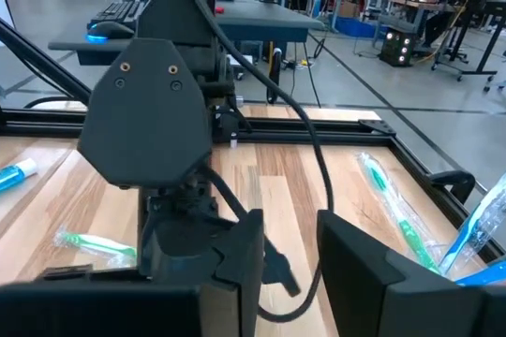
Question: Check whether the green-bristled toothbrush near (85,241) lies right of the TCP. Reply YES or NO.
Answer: NO.

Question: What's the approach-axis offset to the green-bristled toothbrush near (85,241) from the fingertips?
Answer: Roughly 8.0in.

